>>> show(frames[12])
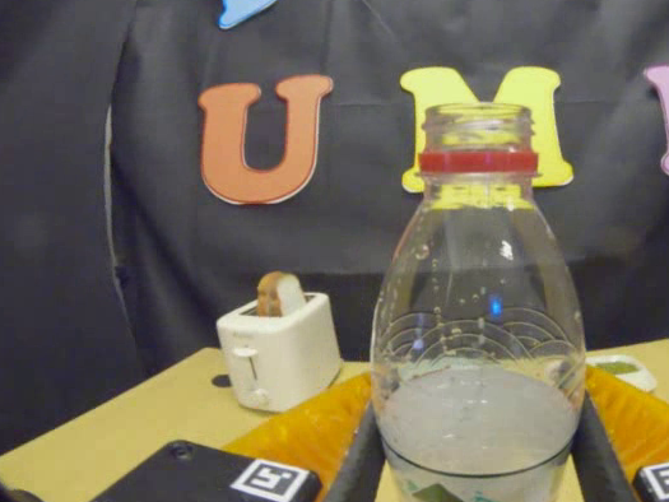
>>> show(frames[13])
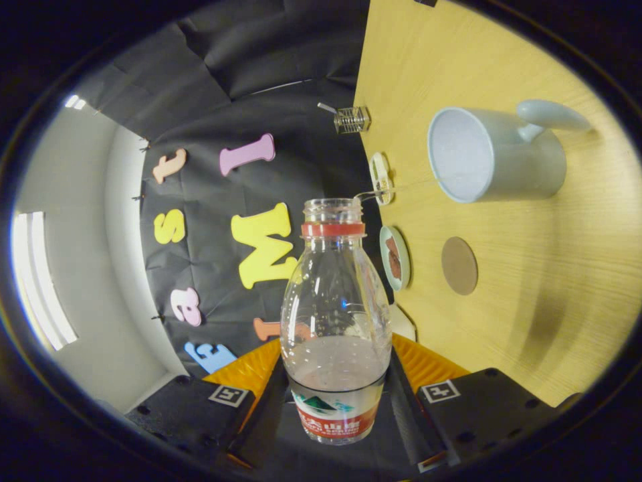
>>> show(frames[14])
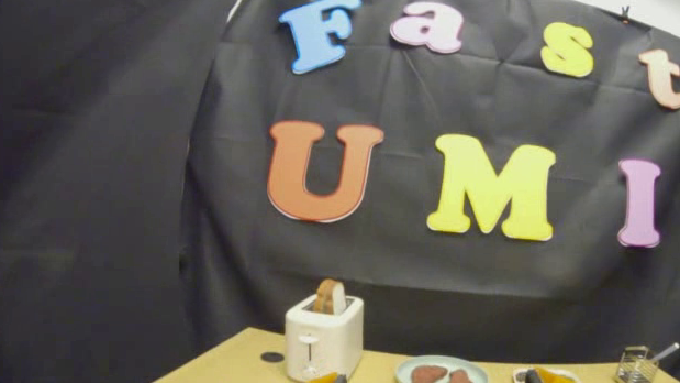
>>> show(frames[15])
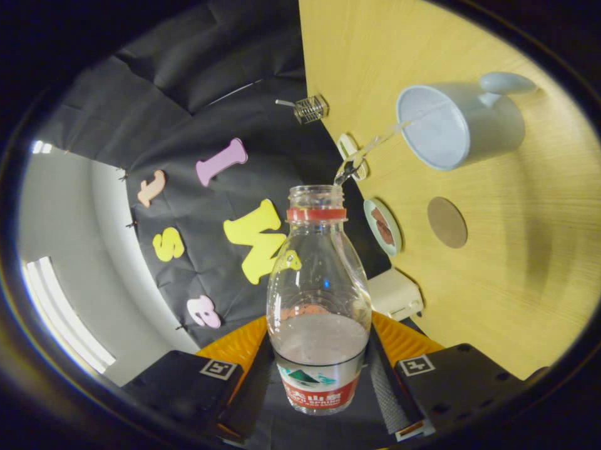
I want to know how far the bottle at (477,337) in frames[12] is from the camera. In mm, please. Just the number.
87

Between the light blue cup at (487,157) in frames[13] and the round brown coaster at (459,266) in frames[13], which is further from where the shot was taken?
round brown coaster

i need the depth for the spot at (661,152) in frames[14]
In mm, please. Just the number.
784

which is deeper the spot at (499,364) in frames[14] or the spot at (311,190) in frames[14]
spot at (311,190) in frames[14]

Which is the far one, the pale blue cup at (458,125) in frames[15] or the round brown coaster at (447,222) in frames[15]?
round brown coaster

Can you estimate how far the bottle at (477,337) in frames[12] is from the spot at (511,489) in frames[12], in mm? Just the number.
54

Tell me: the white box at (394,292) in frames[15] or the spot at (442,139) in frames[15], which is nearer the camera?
spot at (442,139) in frames[15]

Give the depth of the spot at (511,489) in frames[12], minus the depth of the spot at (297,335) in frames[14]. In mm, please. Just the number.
-533

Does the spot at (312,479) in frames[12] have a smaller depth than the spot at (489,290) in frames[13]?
Yep.

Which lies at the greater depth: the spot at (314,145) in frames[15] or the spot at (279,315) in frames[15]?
spot at (314,145) in frames[15]

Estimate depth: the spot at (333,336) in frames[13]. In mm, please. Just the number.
88

